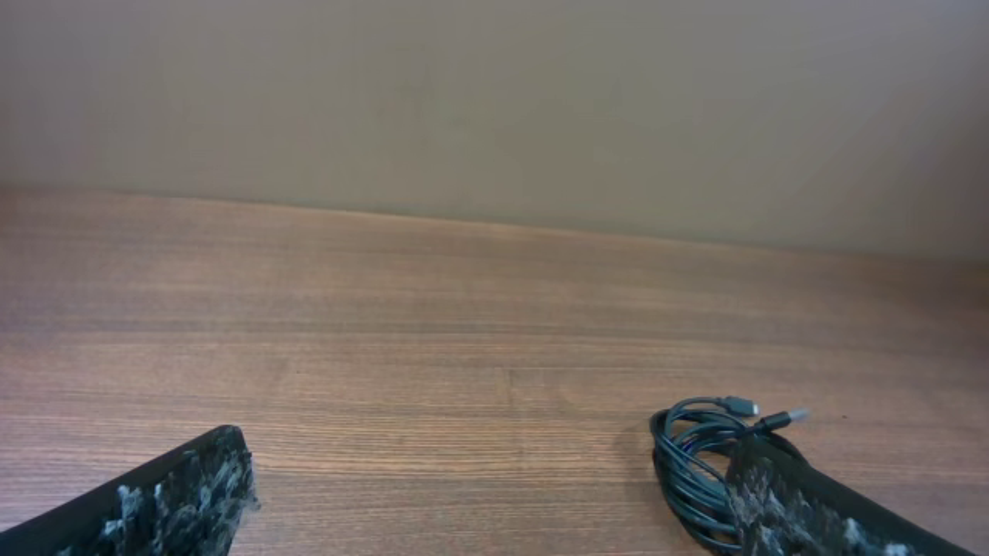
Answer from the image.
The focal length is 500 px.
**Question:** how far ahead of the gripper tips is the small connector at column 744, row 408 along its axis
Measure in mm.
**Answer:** 224

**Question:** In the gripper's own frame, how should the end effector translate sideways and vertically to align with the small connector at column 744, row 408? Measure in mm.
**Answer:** 187 to the right and 180 down

